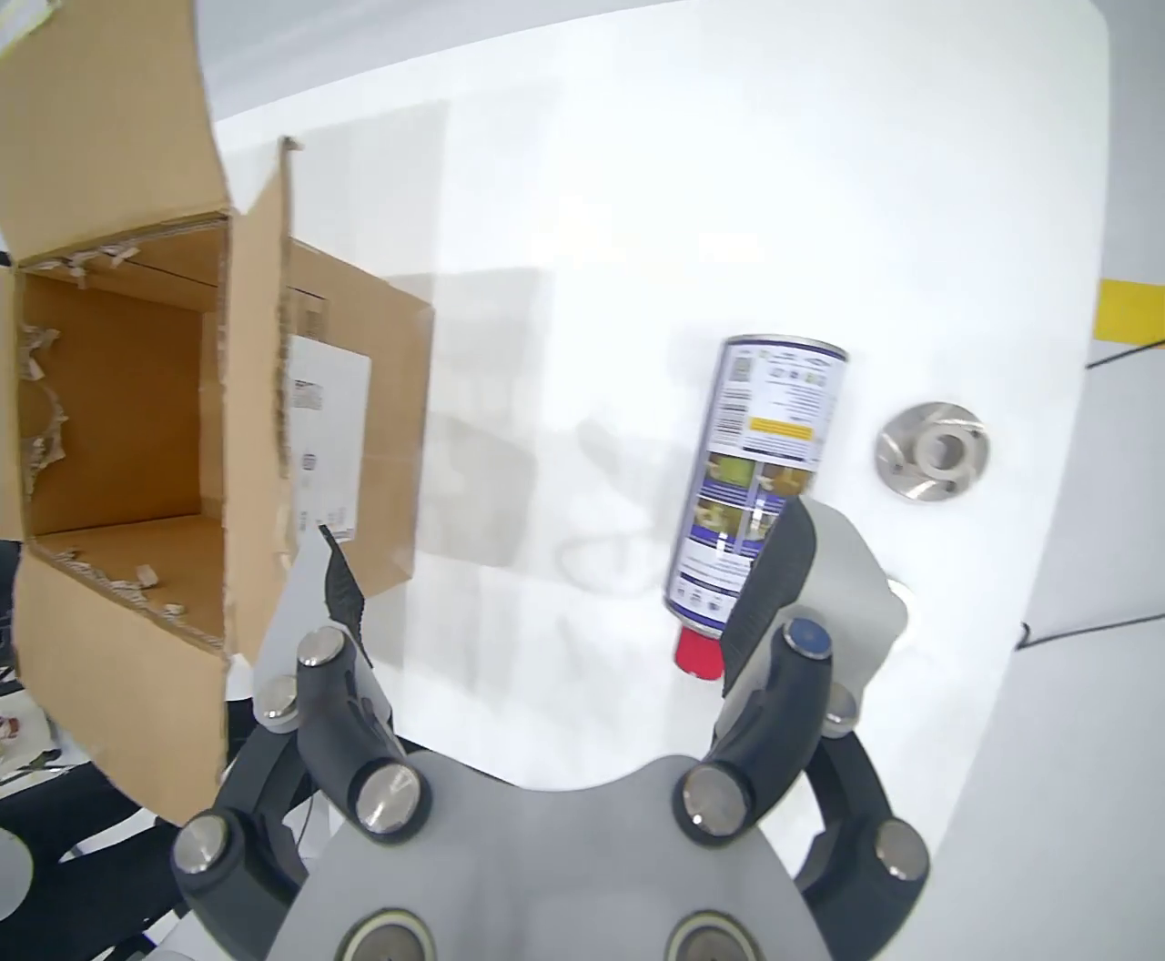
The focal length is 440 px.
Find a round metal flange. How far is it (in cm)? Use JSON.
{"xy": [932, 451], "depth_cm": 23.5}
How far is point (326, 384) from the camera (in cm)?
26.5
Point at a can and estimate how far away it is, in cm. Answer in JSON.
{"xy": [774, 389], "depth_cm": 22.0}
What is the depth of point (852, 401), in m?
0.262
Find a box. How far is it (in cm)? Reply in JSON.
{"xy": [156, 308], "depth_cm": 38.7}
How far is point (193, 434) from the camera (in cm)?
44.3
